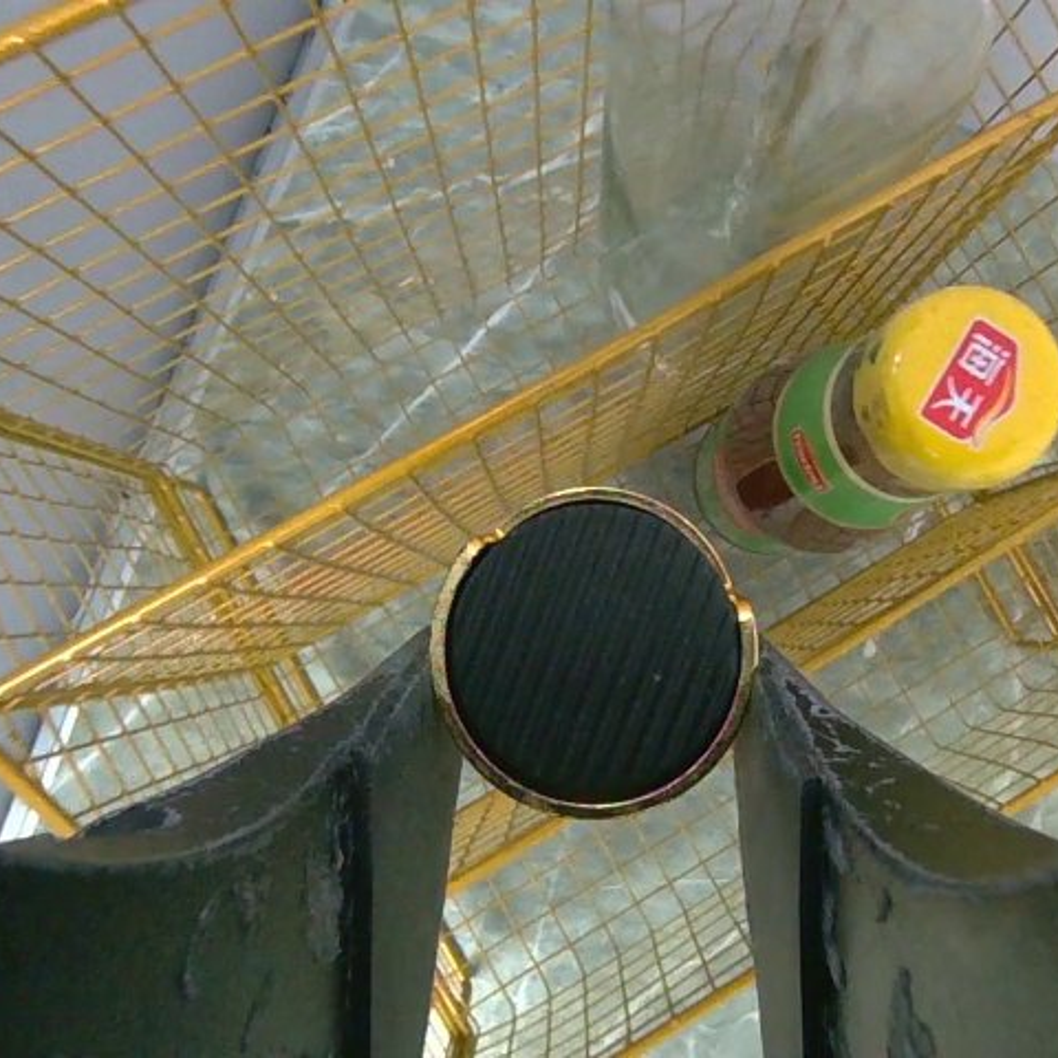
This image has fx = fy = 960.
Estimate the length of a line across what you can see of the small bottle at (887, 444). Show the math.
Real size ≈ 3.5 cm
Opposite edges: (839, 345), (917, 507)
Size in pixels = √((917 − 839)² + (507 − 345)²) = 180 px
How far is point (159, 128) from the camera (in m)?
0.32
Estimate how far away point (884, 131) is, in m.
0.16
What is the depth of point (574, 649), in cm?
12.5
